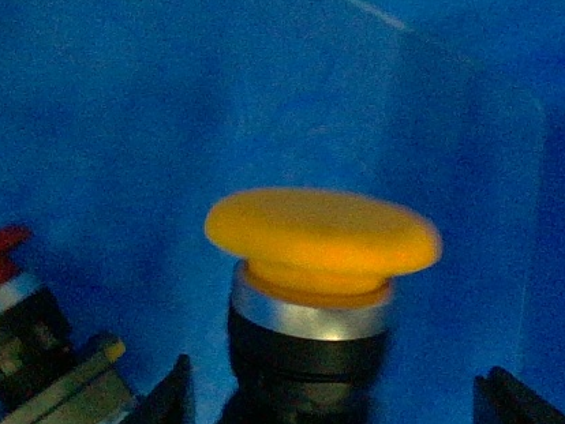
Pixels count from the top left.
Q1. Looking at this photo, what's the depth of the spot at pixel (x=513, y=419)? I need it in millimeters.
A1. Roughly 83 mm.

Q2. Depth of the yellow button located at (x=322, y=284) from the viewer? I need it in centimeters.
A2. It's roughly 9.0 cm from the lens.

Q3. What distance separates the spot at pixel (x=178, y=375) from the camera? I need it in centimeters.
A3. Around 8.9 cm.

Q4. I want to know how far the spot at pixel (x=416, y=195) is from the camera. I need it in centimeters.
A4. Looks like 24.0 cm.

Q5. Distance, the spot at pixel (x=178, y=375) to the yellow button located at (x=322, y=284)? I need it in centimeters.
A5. The distance is about 2.9 cm.

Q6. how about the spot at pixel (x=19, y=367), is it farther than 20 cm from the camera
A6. no

